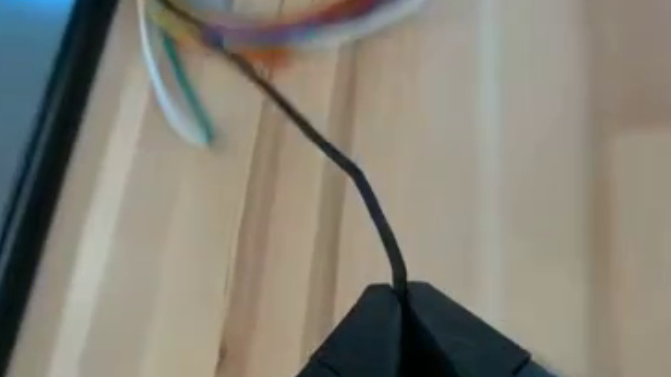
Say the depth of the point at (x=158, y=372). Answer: 29.1 centimeters.
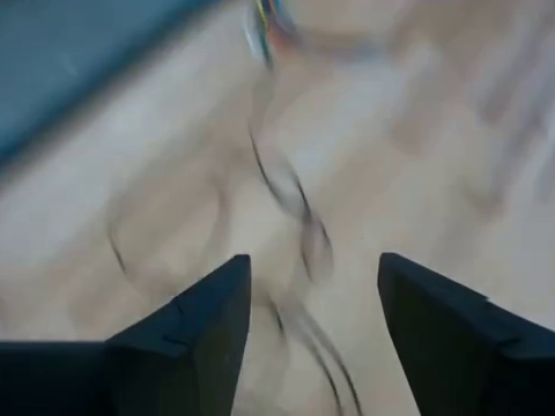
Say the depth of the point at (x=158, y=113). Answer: 44.2 centimeters.
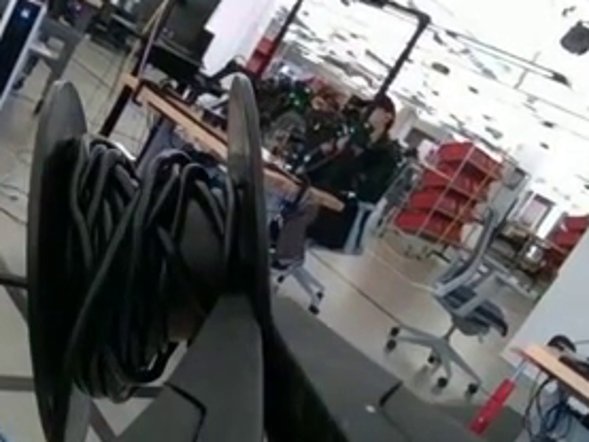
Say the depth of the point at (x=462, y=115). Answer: 518.8 centimeters.
